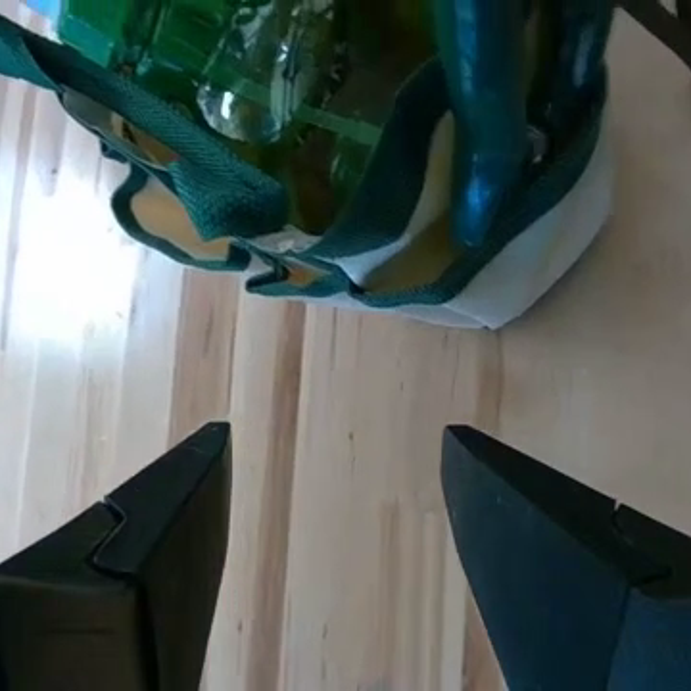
remaining stroke from the jaw tips to the bag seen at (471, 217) = 0.060 m
in-plane offset from the gripper's centerline to the bag = 0.038 m right and 0.034 m up
